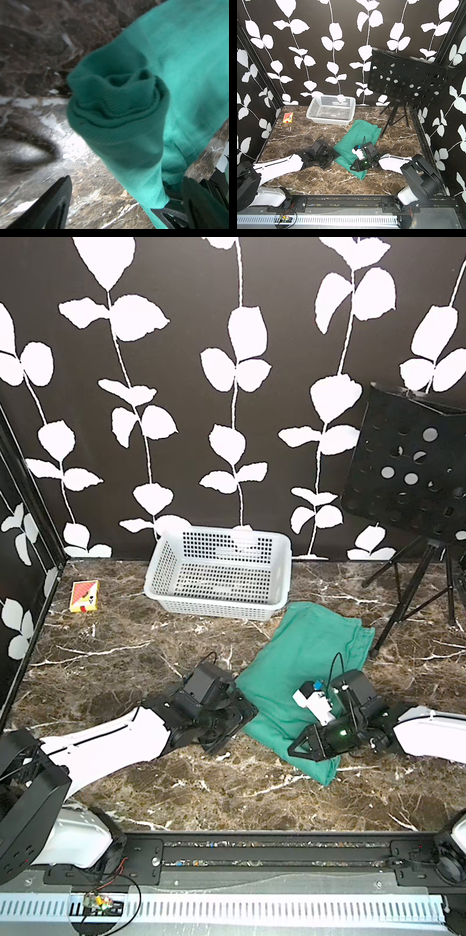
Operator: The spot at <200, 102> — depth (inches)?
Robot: 6.4 in
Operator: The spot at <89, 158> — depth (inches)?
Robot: 5.2 in
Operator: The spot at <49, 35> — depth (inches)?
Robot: 3.3 in
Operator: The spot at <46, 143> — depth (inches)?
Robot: 4.1 in
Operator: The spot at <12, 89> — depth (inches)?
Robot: 3.3 in
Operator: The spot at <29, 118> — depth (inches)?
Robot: 3.7 in
